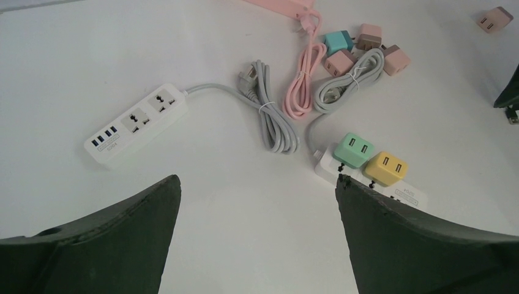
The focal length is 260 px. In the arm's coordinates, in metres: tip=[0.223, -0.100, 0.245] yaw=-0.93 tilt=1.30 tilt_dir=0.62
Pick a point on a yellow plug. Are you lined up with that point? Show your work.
Yellow plug: pixel (386, 168)
Going straight down, the gripper lands at: (251, 229)
Gap right in the image ≈ 0.171 m
Gap up in the image ≈ 0.067 m
Image right, in the arm's axes = (cos(yaw), sin(yaw)) = (cos(-0.93), sin(-0.93)) = (0.598, -0.802)
Image up, in the arm's axes = (-sin(yaw), cos(yaw)) = (0.802, 0.598)
Move = gap right × image right + gap up × image up = 0.171 × (0.598, -0.802) + 0.067 × (0.802, 0.598) = (0.156, -0.097) m
Goal = tip + move = (0.223, -0.100) + (0.156, -0.097) = (0.379, -0.197) m
Length of the move = √(0.156² + (-0.097)²) = 0.184 m
Lined up (within 0.02 m)? 0.184 ≥ 0.02, so no
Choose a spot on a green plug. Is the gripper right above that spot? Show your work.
Green plug: pixel (354, 150)
Going straight down, the gripper lands at: (251, 229)
Gap right in the image ≈ 0.132 m
Gap up in the image ≈ 0.091 m
Image right, in the arm's axes = (cos(yaw), sin(yaw)) = (cos(-0.93), sin(-0.93)) = (0.598, -0.802)
Image up, in the arm's axes = (-sin(yaw), cos(yaw)) = (0.802, 0.598)
Move = gap right × image right + gap up × image up = 0.132 × (0.598, -0.802) + 0.091 × (0.802, 0.598) = (0.152, -0.051) m
Goal = tip + move = (0.223, -0.100) + (0.152, -0.051) = (0.375, -0.151) m
Length of the move = √(0.152² + (-0.051)²) = 0.160 m
Lined up (within 0.02 m)? 0.160 ≥ 0.02, so no
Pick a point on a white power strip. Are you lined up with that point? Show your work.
White power strip: pixel (126, 134)
Going straight down, the gripper lands at: (251, 229)
Gap right in the image ≈ -0.184 m
Gap up in the image ≈ 0.130 m
Image right, in the arm's axes = (cos(yaw), sin(yaw)) = (cos(-0.93), sin(-0.93)) = (0.598, -0.802)
Image up, in the arm's axes = (-sin(yaw), cos(yaw)) = (0.802, 0.598)
Move = gap right × image right + gap up × image up = -0.184 × (0.598, -0.802) + 0.130 × (0.802, 0.598) = (-0.006, 0.225) m
Goal = tip + move = (0.223, -0.100) + (-0.006, 0.225) = (0.217, 0.125) m
Length of the move = √((-0.006)² + 0.225²) = 0.225 m
Lined up (within 0.02 m)? 0.225 ≥ 0.02, so no
